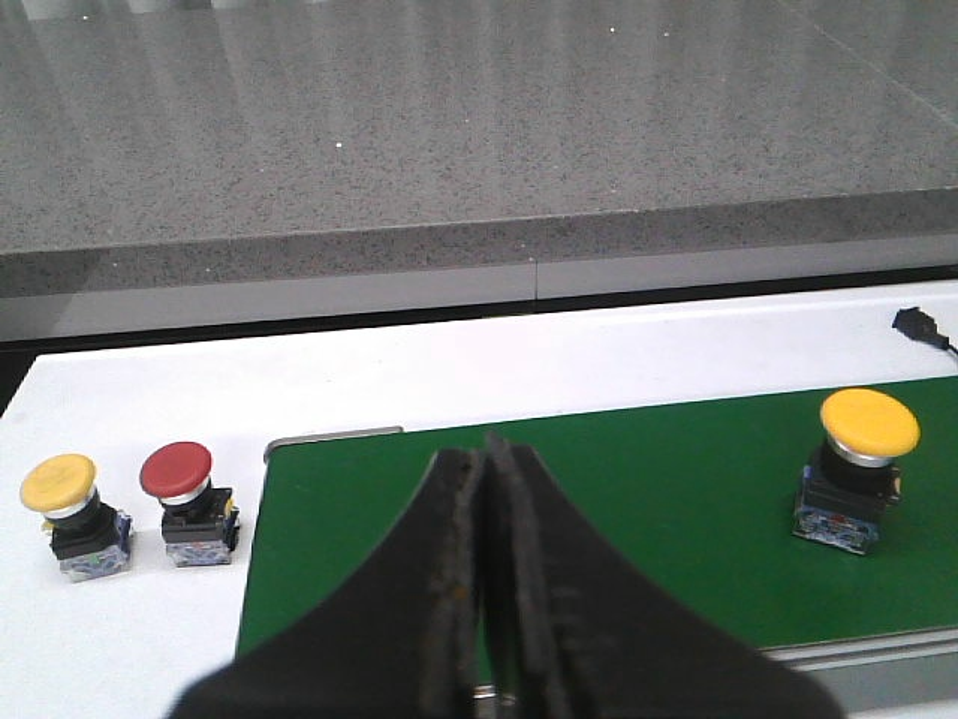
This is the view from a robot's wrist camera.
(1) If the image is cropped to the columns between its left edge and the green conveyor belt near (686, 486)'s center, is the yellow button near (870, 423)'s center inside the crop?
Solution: No.
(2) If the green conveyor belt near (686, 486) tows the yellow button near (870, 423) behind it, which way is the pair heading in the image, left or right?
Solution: Left.
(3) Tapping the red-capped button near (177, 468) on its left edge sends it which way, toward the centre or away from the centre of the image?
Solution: Toward the centre.
